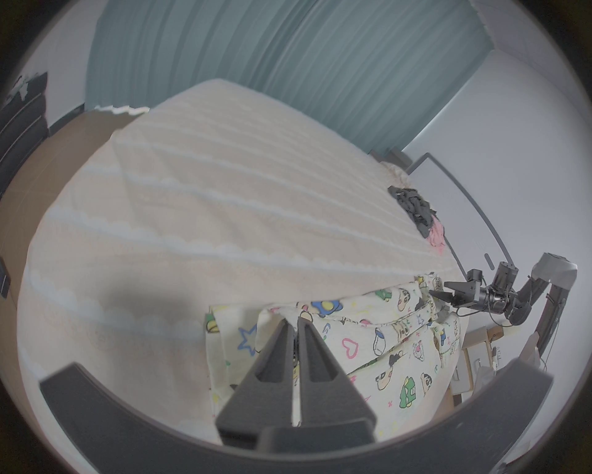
(1) How far does the camera sit from pixel 192,104 in centimeters? Digits only.
Solution: 31.0
(2) From where this photo was taken, how far away is pixel 193,110 in centimeters? Digits only.
Solution: 29.4
(3) Find the real distance, not the image one, between pixel 193,110 and pixel 235,348. Use centimeters. Digits only.
Solution: 49.4
